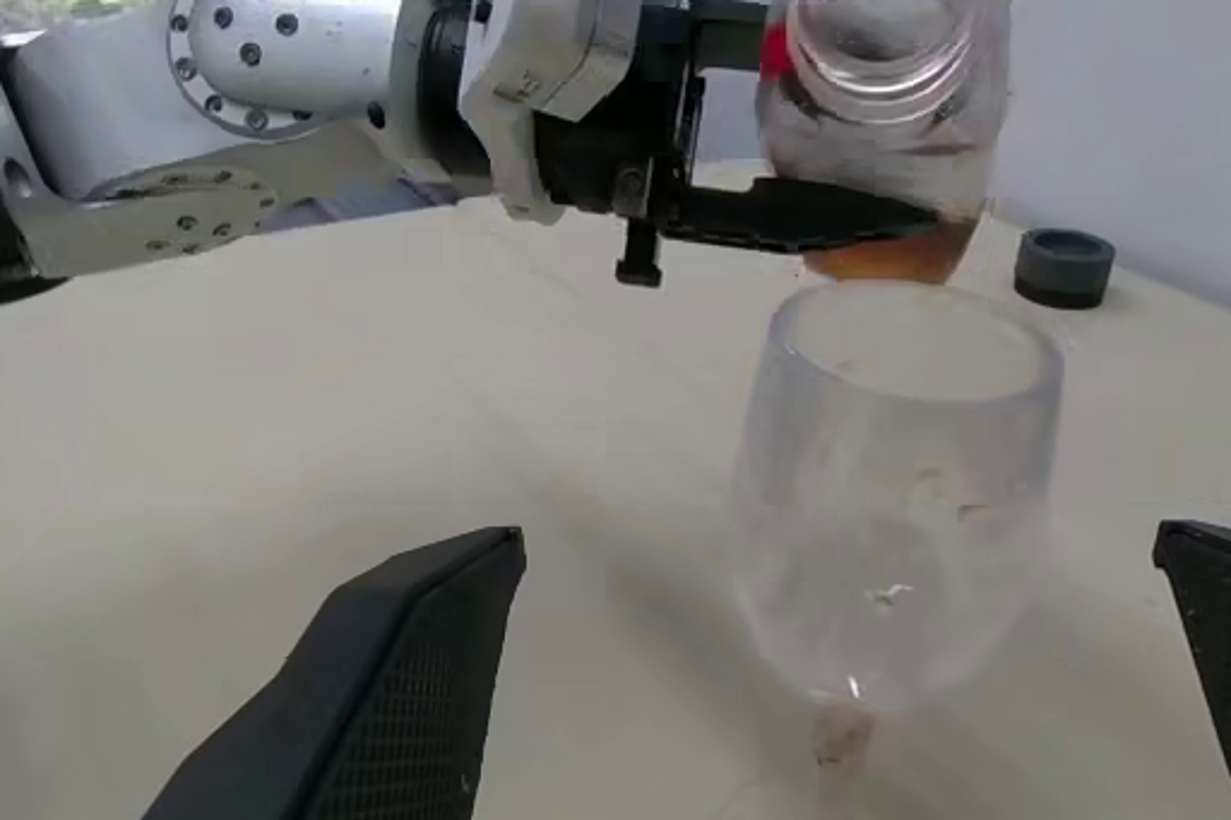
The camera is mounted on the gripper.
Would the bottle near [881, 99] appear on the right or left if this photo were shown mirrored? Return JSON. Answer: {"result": "left"}
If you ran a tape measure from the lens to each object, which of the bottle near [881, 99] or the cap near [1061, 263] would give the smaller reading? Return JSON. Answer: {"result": "the bottle"}
